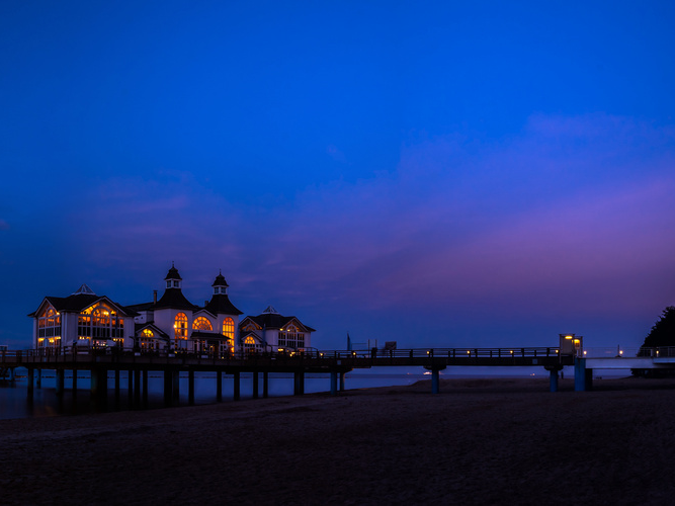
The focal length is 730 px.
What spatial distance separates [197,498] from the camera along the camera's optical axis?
39.2ft

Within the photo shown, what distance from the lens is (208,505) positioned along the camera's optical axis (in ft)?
37.4

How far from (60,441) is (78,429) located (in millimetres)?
4006

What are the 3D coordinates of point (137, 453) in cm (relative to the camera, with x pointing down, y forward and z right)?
(466, 1682, -465)

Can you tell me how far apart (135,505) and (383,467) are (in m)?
5.15

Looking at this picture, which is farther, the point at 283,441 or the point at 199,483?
the point at 283,441

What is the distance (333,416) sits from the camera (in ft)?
83.4

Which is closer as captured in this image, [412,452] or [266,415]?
[412,452]

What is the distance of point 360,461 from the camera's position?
1526cm

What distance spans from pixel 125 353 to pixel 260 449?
2758 centimetres

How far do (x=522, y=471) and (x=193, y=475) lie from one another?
6.24 m

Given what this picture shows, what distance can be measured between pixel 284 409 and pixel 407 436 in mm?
12606

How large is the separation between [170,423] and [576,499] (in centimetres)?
1615

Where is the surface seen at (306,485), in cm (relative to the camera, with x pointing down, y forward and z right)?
(413, 1297, -57)

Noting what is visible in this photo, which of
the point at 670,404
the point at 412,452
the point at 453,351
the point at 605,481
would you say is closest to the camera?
the point at 605,481

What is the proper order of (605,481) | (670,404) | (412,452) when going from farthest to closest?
(670,404)
(412,452)
(605,481)

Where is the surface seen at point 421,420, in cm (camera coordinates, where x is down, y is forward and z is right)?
(512, 2236, 255)

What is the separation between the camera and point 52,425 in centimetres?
2573

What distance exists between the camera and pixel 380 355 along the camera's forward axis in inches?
1862

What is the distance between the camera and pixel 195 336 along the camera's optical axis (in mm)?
59646

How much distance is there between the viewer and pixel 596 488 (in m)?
12.0

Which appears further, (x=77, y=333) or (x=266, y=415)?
(x=77, y=333)

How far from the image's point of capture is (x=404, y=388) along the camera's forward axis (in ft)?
191
